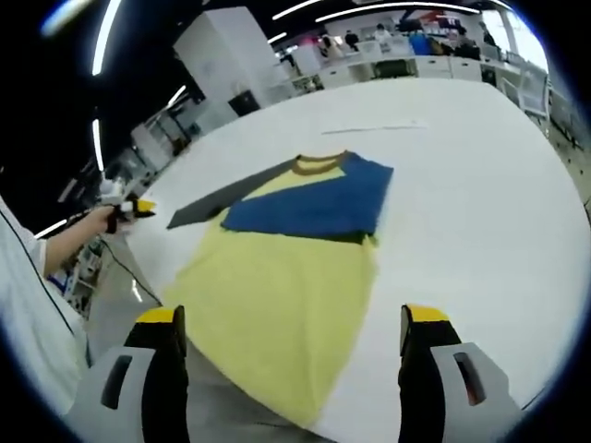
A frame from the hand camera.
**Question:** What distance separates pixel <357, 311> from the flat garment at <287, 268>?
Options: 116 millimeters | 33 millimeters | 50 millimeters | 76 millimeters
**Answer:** 116 millimeters

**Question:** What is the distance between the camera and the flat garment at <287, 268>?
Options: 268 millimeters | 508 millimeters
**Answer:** 268 millimeters

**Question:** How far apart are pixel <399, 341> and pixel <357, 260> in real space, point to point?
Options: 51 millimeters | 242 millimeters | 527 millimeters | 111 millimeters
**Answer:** 111 millimeters

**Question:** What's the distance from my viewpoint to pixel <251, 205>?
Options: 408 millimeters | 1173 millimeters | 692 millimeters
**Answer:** 408 millimeters

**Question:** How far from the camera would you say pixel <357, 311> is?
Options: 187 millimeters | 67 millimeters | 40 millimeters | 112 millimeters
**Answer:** 187 millimeters

